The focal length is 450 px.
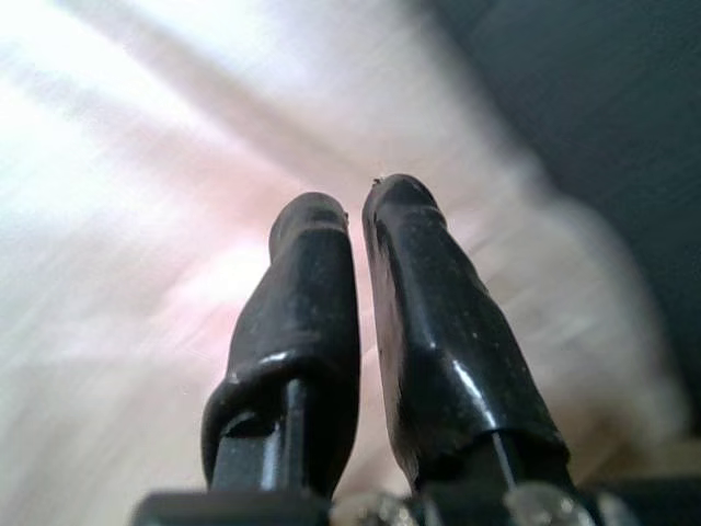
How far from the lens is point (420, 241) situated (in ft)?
0.217

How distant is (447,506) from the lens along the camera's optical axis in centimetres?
5.5

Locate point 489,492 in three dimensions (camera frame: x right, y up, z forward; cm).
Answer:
(1.9, -3.2, 5.8)

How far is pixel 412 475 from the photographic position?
69 mm

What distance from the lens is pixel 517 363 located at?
0.061 metres

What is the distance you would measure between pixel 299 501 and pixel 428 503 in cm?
1.7

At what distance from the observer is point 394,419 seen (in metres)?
0.068

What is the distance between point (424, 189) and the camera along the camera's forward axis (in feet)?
0.295

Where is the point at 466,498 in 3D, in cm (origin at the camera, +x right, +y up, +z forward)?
(1.5, -3.2, 5.7)

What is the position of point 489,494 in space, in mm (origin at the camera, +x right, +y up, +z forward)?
(19, -32, 58)

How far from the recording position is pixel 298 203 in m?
0.087

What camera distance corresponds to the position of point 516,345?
63 millimetres

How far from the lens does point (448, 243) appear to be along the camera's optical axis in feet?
0.222
